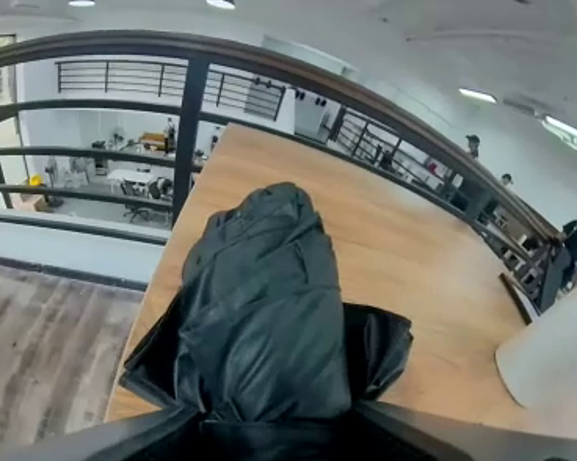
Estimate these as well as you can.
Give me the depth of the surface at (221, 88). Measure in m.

5.650 m

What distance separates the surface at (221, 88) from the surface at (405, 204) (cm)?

641.5 cm

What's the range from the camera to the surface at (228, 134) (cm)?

56.0 cm

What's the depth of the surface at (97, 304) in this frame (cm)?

77.7 cm

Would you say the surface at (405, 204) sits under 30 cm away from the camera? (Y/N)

N

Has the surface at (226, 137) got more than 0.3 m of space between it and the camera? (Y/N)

Y

